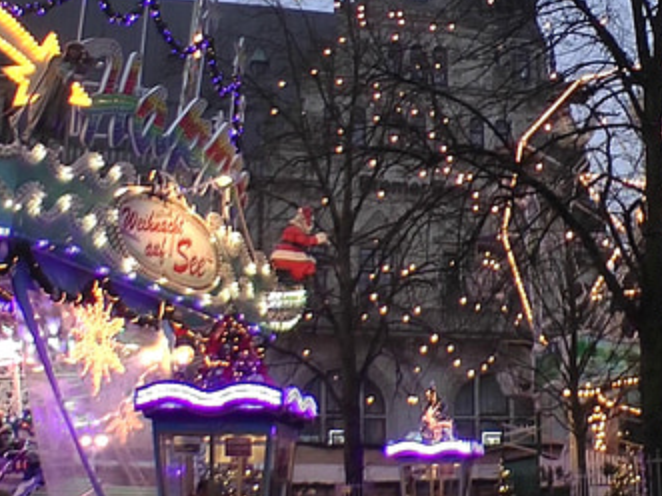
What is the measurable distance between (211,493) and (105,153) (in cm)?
579

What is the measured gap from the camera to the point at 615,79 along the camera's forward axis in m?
16.5

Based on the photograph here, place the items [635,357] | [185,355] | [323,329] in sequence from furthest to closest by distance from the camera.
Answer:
[323,329] > [635,357] > [185,355]

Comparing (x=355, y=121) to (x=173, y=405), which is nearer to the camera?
(x=173, y=405)

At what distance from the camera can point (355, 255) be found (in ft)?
133

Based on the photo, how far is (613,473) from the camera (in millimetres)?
24085

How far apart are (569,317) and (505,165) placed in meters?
11.3

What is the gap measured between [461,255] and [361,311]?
12000 millimetres

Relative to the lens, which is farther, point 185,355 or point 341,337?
point 341,337

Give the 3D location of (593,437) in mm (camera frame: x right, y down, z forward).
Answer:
(6487, 4678, 28830)

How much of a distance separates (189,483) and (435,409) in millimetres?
17347

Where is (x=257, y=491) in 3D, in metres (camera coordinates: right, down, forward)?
(-0.83, 2.73, 13.23)

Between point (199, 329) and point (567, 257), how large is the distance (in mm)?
10488

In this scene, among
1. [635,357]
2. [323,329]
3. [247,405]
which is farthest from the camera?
[323,329]

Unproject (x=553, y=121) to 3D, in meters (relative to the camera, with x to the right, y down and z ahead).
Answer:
(3.51, -2.01, 18.39)

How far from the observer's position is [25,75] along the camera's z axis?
46.7 feet

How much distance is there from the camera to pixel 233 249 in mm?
16453

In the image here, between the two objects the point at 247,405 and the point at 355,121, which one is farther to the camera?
the point at 355,121

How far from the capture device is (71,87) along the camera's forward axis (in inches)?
563

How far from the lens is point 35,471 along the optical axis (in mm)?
18627

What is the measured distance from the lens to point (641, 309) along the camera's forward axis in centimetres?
1614

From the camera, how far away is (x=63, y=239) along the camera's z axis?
13.1 meters

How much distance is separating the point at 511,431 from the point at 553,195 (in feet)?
90.2
